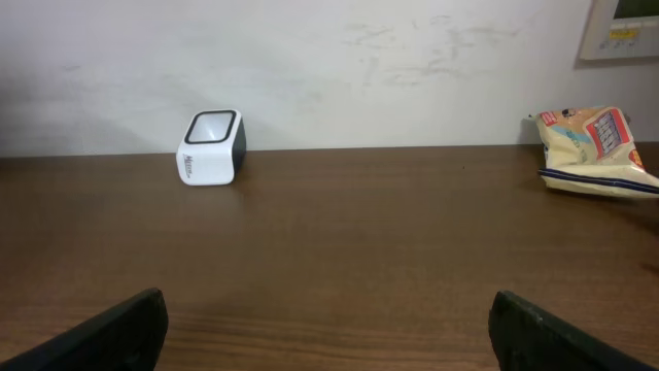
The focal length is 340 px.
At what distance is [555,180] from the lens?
0.427 meters

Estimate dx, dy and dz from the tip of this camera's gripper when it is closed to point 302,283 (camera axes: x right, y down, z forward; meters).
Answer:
(-0.024, 0.065, 0.240)

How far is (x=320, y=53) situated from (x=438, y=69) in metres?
0.193

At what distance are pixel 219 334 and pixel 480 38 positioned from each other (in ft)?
1.747

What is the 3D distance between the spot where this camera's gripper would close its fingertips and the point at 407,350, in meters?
0.206

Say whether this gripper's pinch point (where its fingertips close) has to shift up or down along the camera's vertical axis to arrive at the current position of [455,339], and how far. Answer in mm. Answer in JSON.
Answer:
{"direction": "down", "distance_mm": 91}

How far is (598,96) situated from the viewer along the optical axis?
0.528 metres

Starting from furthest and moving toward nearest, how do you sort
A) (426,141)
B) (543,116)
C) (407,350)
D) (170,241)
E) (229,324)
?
(426,141), (543,116), (170,241), (229,324), (407,350)

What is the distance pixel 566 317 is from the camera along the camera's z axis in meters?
0.278

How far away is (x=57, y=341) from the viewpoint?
0.208ft

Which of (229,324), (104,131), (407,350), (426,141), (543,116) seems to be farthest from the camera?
(104,131)

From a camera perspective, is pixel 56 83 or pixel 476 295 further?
pixel 56 83

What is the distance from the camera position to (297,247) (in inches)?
15.20

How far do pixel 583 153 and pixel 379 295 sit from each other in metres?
0.363

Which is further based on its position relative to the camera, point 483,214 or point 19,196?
point 19,196

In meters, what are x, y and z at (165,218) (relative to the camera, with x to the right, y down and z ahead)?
(-0.222, 0.048, 0.458)

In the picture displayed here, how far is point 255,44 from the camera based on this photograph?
55.5 cm

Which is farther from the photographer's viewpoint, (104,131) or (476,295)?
(104,131)

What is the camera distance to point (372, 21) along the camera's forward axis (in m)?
0.517

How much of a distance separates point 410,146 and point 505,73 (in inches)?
7.45

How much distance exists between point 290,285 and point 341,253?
0.069 metres

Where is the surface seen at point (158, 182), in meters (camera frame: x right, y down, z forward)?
(-0.284, -0.002, 0.560)

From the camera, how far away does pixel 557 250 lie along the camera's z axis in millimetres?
347

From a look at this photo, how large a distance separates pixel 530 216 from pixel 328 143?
35.2 cm

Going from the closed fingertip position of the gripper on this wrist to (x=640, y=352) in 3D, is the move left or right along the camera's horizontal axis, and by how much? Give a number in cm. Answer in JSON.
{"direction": "right", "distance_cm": 23.5}

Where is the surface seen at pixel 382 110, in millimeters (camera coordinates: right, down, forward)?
(98, -129, 585)

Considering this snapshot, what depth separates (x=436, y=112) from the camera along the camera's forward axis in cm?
57.6
